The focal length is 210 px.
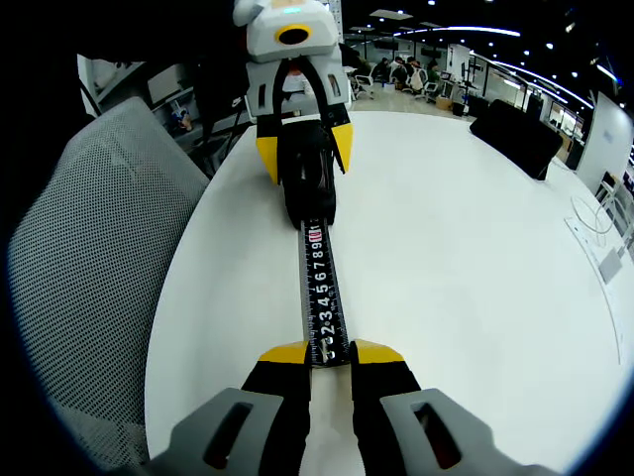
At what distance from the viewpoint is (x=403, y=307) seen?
0.448ft

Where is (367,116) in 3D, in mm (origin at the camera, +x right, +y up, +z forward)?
(98, 303, 429)

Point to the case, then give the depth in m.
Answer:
(305, 174), 0.161 m

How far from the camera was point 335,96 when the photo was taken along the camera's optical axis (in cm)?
16.0

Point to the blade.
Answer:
(319, 288)

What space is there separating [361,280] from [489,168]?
32.2 cm

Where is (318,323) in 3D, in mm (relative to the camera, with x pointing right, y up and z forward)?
(-5, -51, 128)

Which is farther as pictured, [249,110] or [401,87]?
[401,87]

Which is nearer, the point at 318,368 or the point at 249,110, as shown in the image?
the point at 318,368

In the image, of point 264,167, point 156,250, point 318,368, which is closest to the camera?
point 318,368

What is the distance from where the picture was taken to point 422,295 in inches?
5.56

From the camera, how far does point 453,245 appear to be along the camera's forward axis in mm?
168

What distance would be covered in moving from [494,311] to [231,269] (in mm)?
225

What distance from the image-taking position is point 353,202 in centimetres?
21.4

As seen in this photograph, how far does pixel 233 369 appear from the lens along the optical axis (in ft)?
0.376

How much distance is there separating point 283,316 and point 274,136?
15.3cm

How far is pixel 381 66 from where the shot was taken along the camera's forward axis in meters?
3.341

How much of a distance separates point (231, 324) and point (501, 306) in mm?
215

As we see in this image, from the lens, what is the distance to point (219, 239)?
196 mm
